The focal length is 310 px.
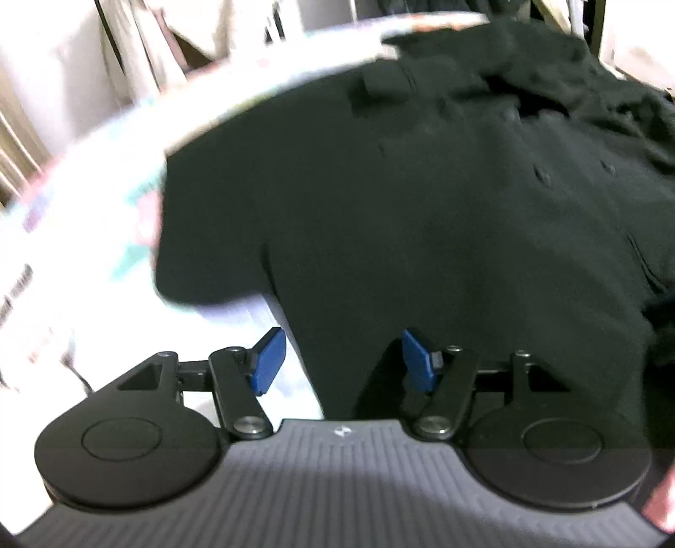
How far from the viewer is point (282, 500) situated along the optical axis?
4.3 cm

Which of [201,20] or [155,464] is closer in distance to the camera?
[155,464]

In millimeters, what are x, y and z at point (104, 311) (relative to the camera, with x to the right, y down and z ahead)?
(-208, 38, 219)

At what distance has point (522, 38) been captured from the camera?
27.0cm

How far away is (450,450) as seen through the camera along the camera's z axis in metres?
0.054

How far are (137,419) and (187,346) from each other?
0.149 meters

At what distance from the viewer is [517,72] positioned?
0.259m

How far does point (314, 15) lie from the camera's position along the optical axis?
0.964m

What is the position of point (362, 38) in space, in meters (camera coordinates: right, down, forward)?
(0.038, -0.413, 0.458)

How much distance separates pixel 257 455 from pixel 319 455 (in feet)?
0.041

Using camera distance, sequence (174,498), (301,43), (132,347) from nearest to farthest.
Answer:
(174,498) < (132,347) < (301,43)

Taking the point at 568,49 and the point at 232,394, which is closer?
the point at 232,394

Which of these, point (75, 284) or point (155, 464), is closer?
point (155, 464)

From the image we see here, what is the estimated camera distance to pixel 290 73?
0.380 metres

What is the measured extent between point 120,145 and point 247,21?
49.8 cm

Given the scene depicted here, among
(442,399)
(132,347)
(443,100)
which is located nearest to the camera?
(442,399)

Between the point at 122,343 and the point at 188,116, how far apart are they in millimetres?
315

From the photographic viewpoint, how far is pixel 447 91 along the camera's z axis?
25.6 centimetres

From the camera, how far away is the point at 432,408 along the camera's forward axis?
0.068 m

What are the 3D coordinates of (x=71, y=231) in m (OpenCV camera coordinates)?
(-0.335, -0.047, 0.284)

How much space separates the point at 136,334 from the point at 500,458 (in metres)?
0.244

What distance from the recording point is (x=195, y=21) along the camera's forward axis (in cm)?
58.2

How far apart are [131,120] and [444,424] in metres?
0.615
